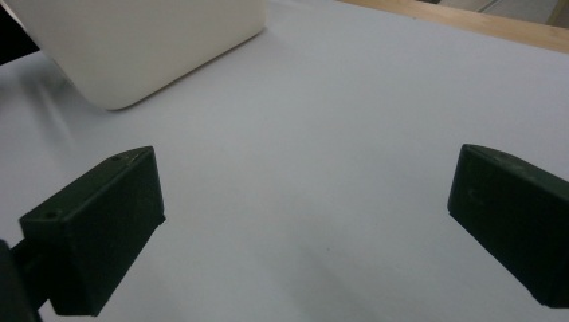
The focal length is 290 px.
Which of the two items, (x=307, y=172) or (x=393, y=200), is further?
(x=307, y=172)

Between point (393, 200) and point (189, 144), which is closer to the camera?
point (393, 200)

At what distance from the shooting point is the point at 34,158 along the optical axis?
0.907 ft

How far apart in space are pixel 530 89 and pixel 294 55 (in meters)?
0.23

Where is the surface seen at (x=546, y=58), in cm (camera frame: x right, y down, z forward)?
(25.1, -9.9, 27.6)

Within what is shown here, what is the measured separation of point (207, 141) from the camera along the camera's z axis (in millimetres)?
260

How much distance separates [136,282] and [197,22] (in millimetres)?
261

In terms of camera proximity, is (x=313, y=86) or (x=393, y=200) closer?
(x=393, y=200)

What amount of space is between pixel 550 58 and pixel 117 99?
0.43 m

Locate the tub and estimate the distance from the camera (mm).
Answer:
(134,40), 275 mm

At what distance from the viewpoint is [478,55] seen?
0.29m

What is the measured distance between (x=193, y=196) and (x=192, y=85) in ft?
0.52

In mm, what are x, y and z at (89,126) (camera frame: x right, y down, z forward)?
(-201, -36, 300)

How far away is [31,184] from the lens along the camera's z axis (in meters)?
0.25

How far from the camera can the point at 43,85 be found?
1.232ft

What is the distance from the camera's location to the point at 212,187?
22.4cm

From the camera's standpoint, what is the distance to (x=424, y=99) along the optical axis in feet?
0.85

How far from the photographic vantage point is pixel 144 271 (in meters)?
0.18
